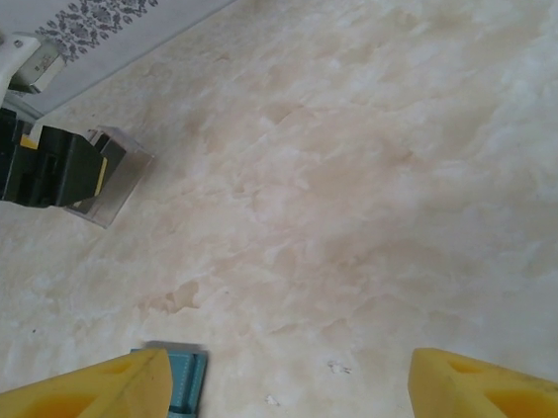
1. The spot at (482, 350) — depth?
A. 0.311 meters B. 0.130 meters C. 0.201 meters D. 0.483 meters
C.
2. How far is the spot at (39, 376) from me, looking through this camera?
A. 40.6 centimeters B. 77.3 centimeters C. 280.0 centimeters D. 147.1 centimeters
A.
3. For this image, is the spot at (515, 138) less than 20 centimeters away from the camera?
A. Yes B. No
B.
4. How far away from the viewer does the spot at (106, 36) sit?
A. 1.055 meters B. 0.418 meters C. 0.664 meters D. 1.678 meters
C.
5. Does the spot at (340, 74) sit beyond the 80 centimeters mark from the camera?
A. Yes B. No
B.
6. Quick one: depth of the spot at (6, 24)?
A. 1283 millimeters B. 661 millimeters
B.
